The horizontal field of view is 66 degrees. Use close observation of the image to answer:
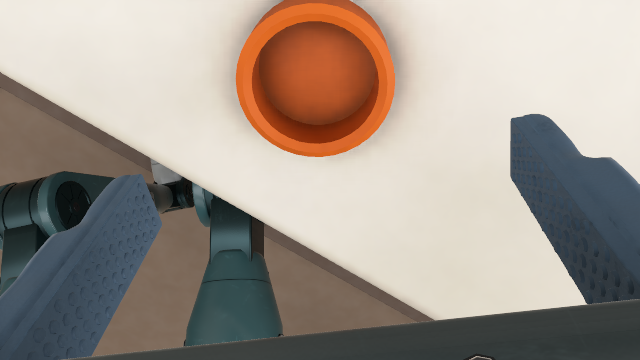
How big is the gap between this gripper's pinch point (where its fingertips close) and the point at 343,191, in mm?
160

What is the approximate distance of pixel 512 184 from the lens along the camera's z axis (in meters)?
0.306

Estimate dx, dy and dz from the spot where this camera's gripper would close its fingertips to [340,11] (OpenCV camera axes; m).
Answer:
(0.008, -0.076, 0.077)

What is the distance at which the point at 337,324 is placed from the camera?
1.403 m

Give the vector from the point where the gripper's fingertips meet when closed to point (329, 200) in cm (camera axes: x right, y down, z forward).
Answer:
(0.5, 1.5, 16.3)

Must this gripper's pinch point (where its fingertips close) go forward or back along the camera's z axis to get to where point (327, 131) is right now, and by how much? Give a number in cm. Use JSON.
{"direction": "forward", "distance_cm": 12.4}

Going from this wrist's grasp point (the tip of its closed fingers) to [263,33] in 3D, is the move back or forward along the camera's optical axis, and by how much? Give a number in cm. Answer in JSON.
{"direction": "forward", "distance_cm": 8.1}

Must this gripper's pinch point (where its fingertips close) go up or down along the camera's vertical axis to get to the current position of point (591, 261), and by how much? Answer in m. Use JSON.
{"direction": "down", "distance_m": 0.018}

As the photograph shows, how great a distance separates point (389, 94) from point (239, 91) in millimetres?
76

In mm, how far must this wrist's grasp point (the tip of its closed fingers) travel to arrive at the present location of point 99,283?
69

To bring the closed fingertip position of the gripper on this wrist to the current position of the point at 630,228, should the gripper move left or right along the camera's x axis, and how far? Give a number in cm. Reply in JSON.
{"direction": "right", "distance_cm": 5.5}

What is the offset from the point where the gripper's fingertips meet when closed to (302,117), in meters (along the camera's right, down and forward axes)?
(-0.011, -0.034, 0.132)

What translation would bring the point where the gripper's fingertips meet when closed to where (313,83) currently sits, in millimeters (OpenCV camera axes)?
(-5, -52, 122)

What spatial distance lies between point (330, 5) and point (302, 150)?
0.247 ft

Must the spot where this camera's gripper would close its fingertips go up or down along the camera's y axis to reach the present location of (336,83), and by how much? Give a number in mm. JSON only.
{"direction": "up", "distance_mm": 52}

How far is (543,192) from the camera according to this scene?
121 mm

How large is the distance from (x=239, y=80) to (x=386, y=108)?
7.5cm

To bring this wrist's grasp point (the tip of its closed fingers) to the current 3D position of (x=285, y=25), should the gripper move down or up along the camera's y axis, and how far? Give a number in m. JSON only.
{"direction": "up", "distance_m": 0.071}

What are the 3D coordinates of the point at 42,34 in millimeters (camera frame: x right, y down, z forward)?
(-150, -79, 269)

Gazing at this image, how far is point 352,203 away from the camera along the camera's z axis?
1.038 ft
